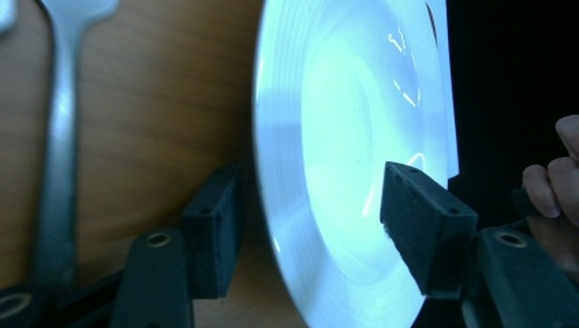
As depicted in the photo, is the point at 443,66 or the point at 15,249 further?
the point at 443,66

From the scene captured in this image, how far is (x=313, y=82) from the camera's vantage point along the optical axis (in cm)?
14.2

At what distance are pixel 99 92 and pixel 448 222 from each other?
0.095m

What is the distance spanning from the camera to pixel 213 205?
0.069 m

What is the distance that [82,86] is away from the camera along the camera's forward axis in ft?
0.251

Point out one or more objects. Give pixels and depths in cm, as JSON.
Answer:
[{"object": "plate", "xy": [342, 137], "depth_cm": 16.4}, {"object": "fork", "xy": [58, 137], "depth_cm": 7.2}]

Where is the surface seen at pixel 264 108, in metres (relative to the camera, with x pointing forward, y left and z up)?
(0.082, 0.007, 0.015)

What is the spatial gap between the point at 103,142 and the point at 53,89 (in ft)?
0.054

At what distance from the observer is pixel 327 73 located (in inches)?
5.97

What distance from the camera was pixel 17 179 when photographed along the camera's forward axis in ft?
0.219

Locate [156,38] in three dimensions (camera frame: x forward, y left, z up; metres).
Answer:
(0.092, 0.042, 0.039)

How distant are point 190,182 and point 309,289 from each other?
0.179ft

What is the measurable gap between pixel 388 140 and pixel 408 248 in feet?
0.434

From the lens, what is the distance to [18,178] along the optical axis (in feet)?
0.220

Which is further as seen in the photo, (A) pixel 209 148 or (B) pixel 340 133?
(B) pixel 340 133

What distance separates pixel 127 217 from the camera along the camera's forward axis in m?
0.085

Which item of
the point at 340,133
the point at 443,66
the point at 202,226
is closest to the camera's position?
the point at 202,226

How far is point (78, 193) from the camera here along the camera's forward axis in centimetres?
7.6
